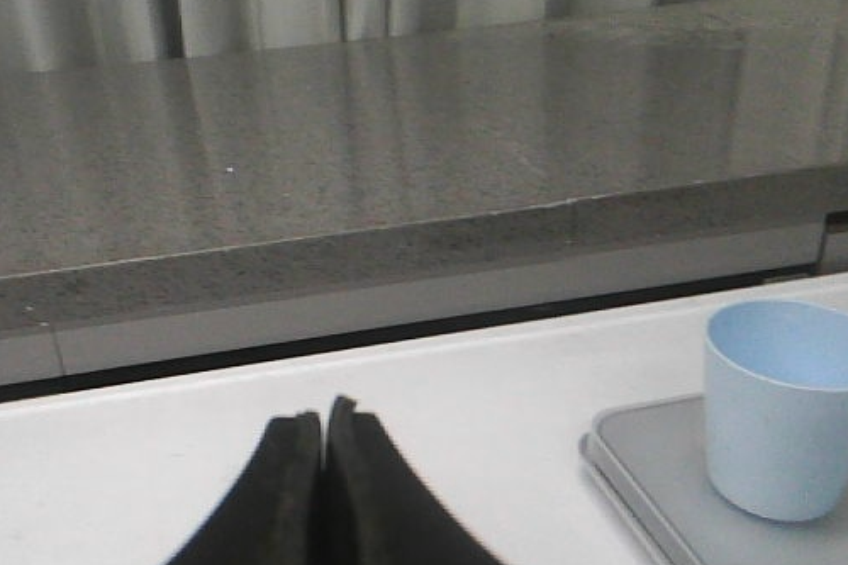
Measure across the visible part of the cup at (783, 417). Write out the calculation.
True size ≈ 10.0 cm
Edge pixels: (783, 301), (783, 520)
Apparent size = 520 - 301 = 219 px
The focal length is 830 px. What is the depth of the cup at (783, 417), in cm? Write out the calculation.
Distance = focal length * true size / apparent size = 830 * 10.0 / 219 = 37.9 cm
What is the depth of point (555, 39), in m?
1.042
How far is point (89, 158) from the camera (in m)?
0.752
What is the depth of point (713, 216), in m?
0.611
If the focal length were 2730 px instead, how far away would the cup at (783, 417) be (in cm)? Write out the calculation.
Distance = focal length * true size / apparent size = 2730 * 10.0 / 219 = 124.7 cm
